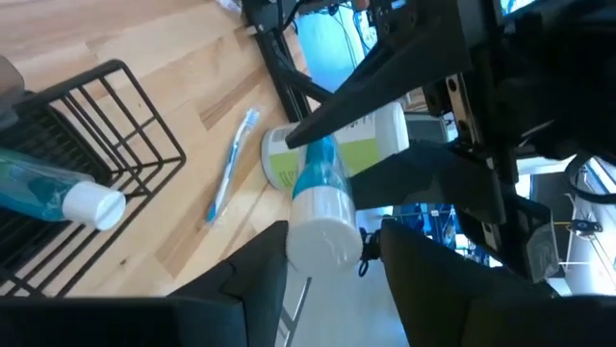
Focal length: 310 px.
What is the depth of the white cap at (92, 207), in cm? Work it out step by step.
Actual size ≈ 2.1 cm
Opposite edges: (87, 223), (100, 185)
Size in the image = √((100 - 87)² + (223 - 185)²) = 40 px
Distance from the camera = focal length × actual size / size in the image = 310 × 2.1 / 40 = 16.3 cm
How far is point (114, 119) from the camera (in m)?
0.279
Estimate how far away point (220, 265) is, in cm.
7.1
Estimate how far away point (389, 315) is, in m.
4.030
